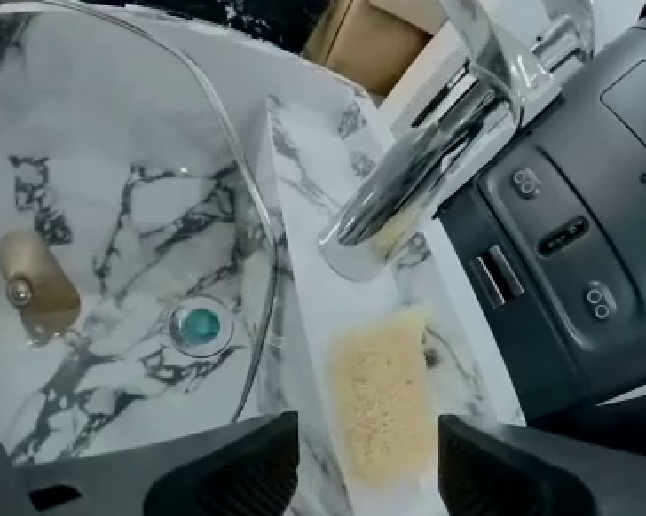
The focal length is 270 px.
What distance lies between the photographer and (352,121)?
0.27 metres

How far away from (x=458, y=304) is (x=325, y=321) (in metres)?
0.09

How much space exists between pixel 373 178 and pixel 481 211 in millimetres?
419

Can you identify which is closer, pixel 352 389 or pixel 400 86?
pixel 352 389

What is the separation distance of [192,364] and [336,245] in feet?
0.55

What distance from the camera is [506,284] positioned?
40.5 centimetres

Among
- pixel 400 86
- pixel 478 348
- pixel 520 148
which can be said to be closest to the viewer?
pixel 478 348

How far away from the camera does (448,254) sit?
176 millimetres

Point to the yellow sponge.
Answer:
(377,399)

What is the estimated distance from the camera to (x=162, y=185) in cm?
30.4

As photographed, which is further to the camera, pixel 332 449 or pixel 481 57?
pixel 332 449

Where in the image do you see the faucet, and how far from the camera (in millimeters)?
(409, 165), 125 millimeters

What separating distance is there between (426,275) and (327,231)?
0.07 m

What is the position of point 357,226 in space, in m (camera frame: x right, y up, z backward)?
(0.020, 0.019, -0.155)

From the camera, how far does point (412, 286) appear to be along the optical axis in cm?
17.8

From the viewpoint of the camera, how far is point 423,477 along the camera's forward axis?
0.12 metres

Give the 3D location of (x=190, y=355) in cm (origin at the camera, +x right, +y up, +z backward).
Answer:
(-11.9, -8.4, -22.0)

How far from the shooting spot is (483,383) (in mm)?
127

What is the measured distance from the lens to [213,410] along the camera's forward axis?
201 millimetres
